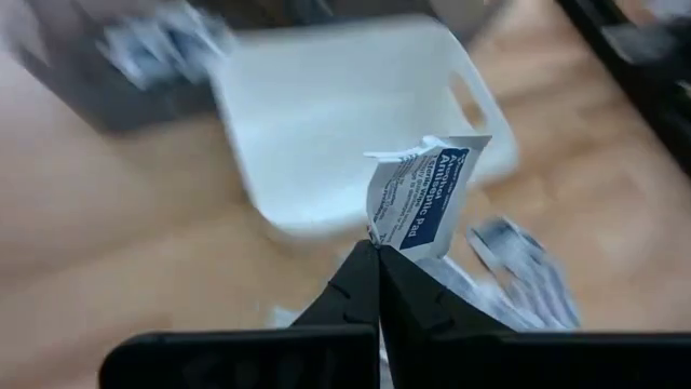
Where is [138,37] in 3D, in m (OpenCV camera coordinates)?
(-0.196, -0.150, 0.323)

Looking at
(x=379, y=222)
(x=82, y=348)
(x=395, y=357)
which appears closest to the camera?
(x=395, y=357)

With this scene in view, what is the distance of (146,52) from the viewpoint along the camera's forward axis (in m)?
0.316

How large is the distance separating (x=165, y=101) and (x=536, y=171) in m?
0.379

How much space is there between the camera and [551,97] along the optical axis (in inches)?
16.76

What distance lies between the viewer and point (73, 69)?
29.8 cm

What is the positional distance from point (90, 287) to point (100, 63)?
0.202m

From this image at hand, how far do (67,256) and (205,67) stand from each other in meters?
0.196

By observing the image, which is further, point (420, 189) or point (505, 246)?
point (505, 246)

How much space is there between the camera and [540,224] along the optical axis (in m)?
0.350

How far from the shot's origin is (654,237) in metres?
0.386

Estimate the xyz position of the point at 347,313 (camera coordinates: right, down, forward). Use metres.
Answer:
(0.000, 0.021, 0.064)

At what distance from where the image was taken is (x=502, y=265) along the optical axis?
0.317 metres

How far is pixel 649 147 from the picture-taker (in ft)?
1.451

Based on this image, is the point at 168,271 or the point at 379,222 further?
the point at 168,271

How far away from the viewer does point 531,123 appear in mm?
400

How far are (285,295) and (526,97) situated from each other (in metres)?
0.353

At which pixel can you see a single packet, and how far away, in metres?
(419,201), 0.116 metres
